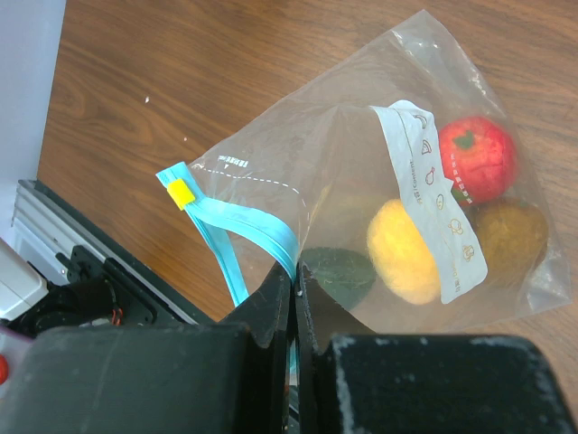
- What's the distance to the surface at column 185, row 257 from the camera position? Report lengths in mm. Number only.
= 471
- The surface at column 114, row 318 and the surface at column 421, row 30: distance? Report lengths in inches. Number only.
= 21.1
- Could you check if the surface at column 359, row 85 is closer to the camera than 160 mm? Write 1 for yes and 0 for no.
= 0
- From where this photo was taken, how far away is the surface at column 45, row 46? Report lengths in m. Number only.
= 0.559
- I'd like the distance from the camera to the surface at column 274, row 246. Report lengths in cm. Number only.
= 12.6
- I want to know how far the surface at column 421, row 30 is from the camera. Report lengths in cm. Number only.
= 30.8
